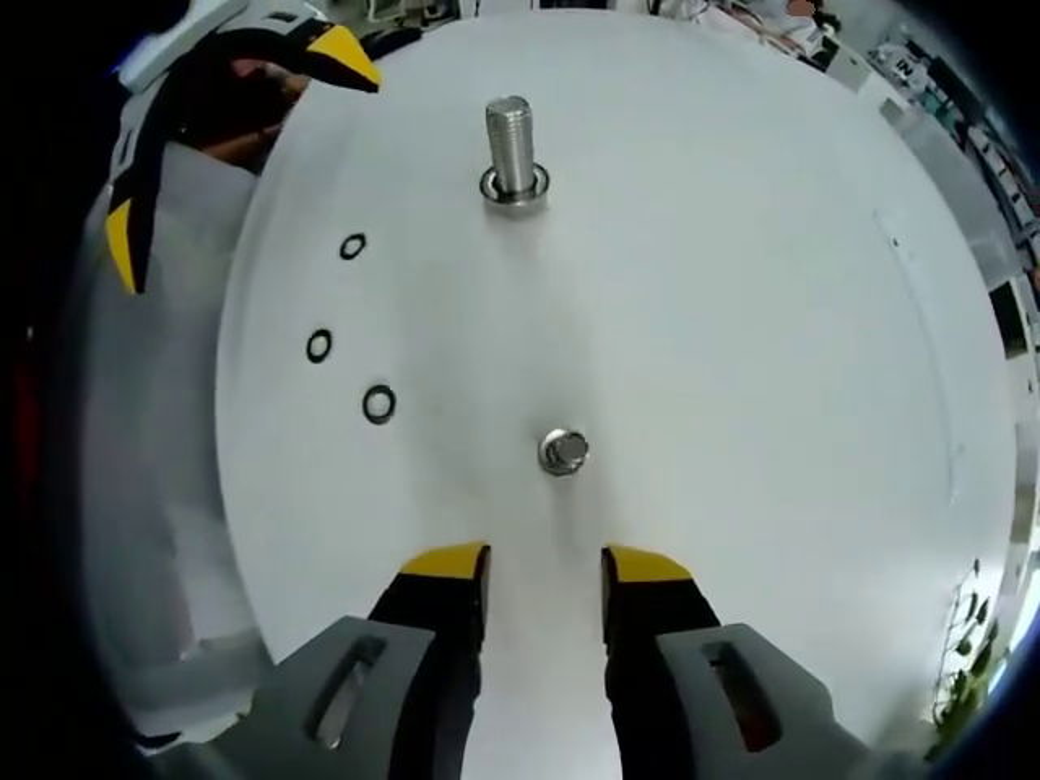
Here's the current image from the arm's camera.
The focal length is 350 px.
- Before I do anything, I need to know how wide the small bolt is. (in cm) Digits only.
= 2.1
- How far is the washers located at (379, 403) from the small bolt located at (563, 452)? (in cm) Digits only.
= 8.8
